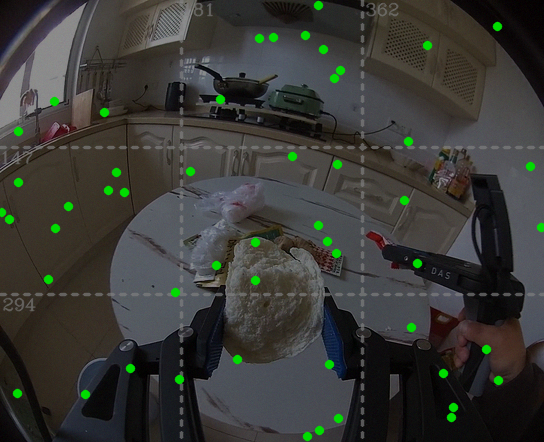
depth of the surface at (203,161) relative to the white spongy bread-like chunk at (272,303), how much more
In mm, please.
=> 996
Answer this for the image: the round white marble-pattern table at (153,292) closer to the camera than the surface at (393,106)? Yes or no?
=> Yes
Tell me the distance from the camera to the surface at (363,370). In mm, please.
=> 58
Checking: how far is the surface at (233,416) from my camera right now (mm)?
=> 177
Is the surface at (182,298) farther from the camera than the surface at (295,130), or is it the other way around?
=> surface at (295,130)
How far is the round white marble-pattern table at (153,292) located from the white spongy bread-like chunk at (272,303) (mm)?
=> 262
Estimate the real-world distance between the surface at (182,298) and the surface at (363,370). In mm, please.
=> 286
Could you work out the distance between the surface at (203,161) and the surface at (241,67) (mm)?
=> 863
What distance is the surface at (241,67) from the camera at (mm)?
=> 1240
